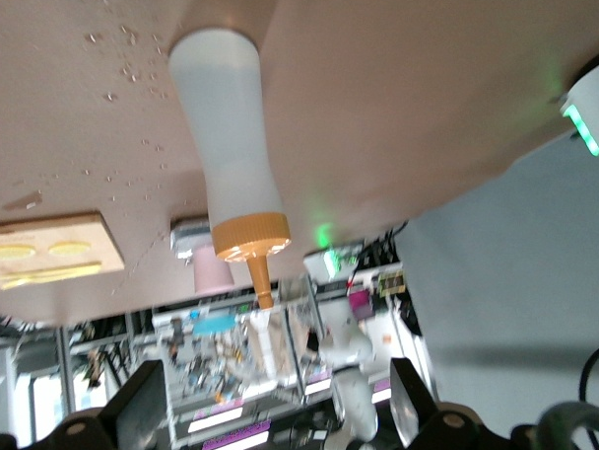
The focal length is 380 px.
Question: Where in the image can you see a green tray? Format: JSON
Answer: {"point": null}

Question: Tell me if the spot at (x=186, y=103) is nearer to the camera than 20 inches. Format: JSON
Answer: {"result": true}

